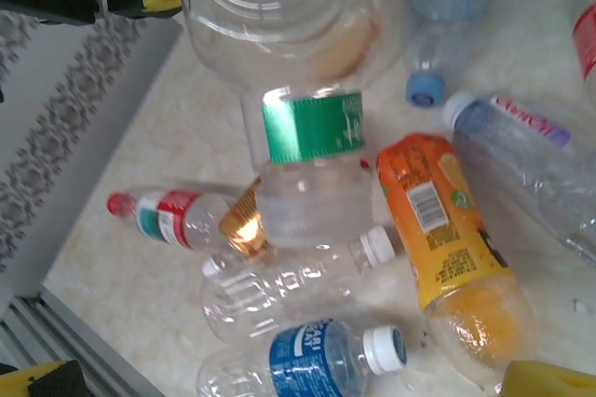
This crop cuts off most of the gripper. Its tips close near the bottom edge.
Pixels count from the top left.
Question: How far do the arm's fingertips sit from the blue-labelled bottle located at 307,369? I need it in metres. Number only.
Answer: 0.205

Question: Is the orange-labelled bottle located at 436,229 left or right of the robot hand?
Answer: right

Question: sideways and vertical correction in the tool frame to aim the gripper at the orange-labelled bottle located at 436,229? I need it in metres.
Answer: right 0.096 / down 0.053

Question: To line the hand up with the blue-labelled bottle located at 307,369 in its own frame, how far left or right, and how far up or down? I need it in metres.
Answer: right 0.011 / down 0.142

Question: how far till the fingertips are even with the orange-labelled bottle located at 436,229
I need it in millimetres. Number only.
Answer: 180

